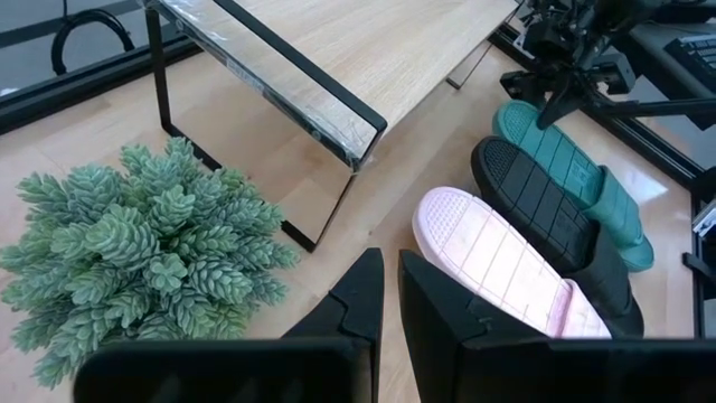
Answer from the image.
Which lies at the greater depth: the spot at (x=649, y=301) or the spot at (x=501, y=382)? spot at (x=649, y=301)
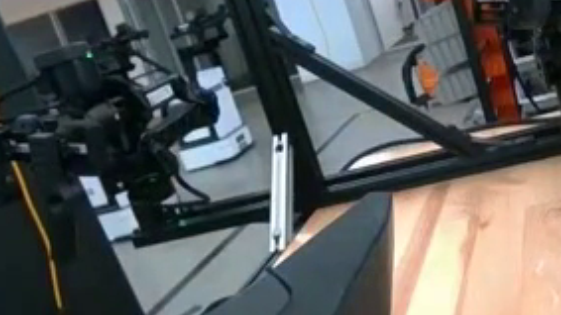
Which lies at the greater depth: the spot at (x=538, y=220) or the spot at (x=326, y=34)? spot at (x=326, y=34)
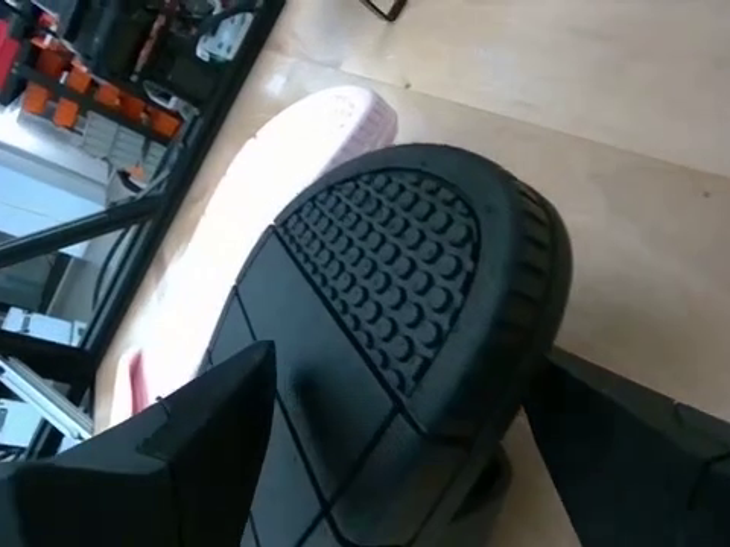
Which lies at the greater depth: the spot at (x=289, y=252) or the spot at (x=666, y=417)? spot at (x=289, y=252)
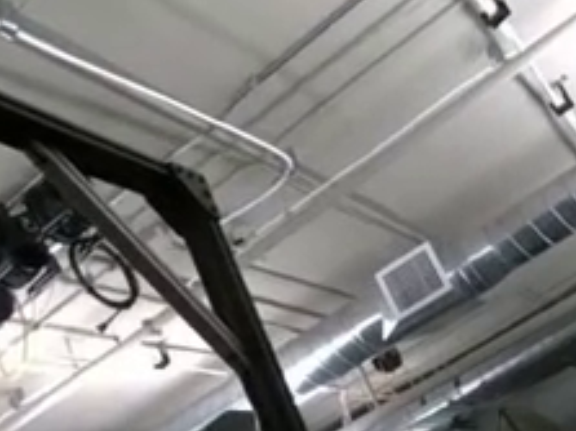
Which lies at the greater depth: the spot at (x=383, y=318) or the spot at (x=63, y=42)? spot at (x=383, y=318)
